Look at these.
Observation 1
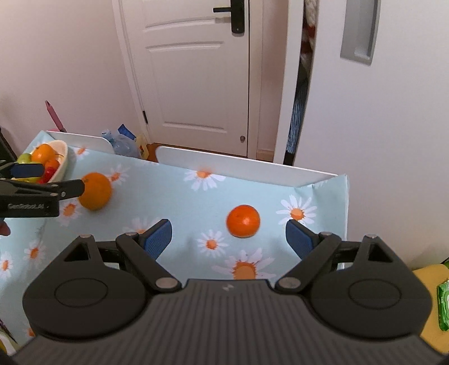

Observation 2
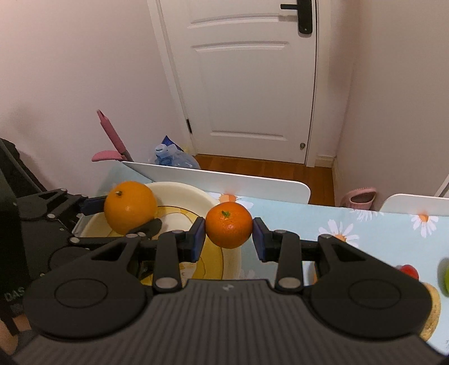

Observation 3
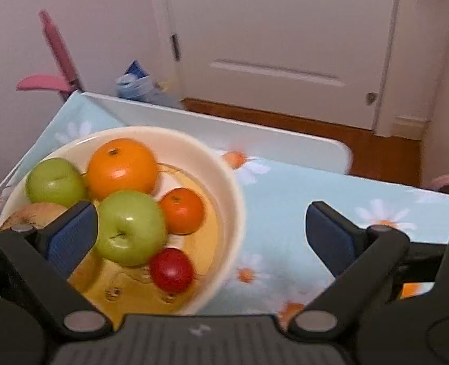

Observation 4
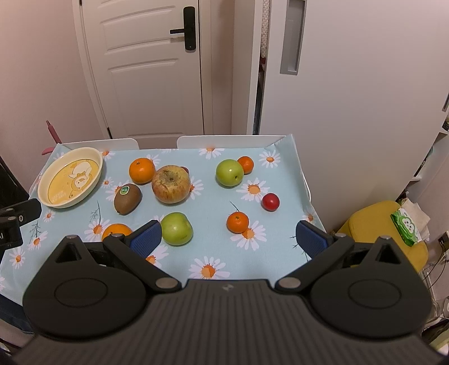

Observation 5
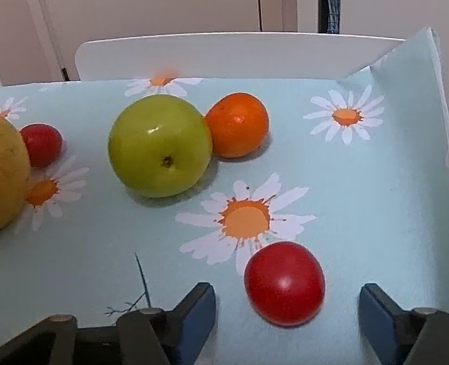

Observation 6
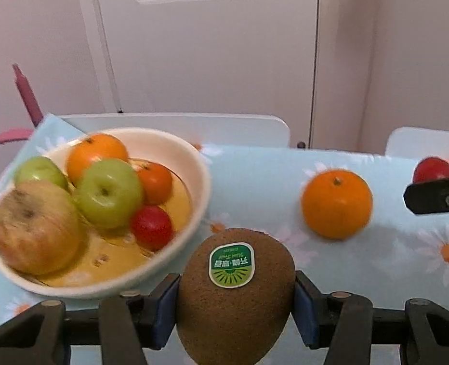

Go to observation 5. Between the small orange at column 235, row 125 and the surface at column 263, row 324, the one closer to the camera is the surface at column 263, row 324.
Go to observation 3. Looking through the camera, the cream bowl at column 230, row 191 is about 12.0 inches away.
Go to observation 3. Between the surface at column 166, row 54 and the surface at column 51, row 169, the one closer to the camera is the surface at column 51, row 169.
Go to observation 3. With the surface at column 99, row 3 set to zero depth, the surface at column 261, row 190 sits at -27.0 inches.
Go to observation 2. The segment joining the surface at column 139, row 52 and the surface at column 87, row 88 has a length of 14.6 inches.
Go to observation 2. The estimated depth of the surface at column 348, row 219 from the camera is 8.8 inches.
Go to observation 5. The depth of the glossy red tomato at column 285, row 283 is 5.9 inches.
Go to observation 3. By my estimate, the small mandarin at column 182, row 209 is 11.7 inches from the camera.
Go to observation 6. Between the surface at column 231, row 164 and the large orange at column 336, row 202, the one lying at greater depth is the surface at column 231, row 164.
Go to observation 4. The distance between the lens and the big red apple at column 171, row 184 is 14.3 inches.
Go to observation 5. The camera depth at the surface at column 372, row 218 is 7.6 inches.
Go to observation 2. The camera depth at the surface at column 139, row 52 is 33.9 inches.
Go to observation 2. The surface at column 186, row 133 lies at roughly 54.8 inches from the camera.
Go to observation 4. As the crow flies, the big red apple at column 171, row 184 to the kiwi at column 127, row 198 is 3.7 inches.
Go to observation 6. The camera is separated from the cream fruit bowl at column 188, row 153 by 12.9 inches.
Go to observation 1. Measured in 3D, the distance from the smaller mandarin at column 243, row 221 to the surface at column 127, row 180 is 7.9 inches.
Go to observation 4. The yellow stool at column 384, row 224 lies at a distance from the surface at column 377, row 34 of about 29.3 inches.
